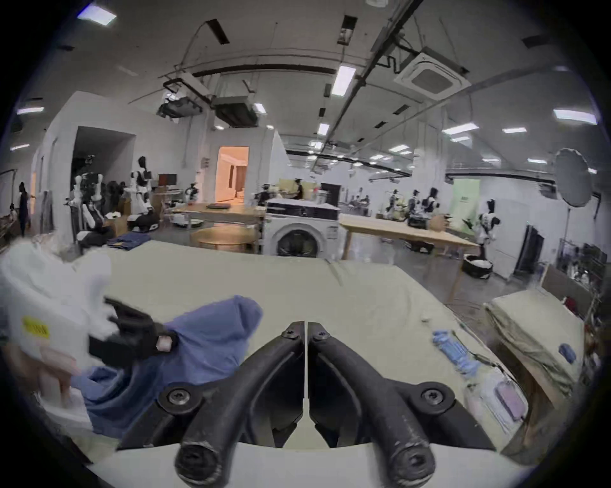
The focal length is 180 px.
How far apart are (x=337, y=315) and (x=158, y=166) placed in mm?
5292

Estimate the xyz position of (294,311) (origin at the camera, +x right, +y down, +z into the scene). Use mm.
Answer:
(-38, 225, 580)

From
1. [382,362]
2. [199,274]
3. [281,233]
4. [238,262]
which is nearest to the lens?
[382,362]

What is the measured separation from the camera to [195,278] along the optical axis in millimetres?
669

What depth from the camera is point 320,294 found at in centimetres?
70.4

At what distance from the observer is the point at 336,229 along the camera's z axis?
1.385 meters

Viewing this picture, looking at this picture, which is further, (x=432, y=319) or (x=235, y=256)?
(x=235, y=256)

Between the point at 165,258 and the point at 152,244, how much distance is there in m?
0.280

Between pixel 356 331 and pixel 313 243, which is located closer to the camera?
pixel 356 331

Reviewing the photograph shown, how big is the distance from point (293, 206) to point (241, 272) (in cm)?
75.0

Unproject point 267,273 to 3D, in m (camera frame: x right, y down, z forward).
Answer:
(-0.178, 0.135, 0.837)

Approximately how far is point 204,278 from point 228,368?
0.463 meters

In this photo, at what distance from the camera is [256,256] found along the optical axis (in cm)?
104.0

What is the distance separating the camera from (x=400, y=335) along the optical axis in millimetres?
487

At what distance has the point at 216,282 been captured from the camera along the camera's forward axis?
0.684 m

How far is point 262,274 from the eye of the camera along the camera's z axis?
816mm

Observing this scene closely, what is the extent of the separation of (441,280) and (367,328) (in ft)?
9.259

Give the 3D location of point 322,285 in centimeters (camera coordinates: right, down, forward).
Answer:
(7.4, 18.2, 78.2)

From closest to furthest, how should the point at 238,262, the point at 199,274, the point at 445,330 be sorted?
the point at 445,330, the point at 199,274, the point at 238,262

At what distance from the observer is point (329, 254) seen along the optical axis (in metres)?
1.469

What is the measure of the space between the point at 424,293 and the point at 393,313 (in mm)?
331

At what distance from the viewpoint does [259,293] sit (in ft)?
2.167

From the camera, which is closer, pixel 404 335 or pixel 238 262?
pixel 404 335
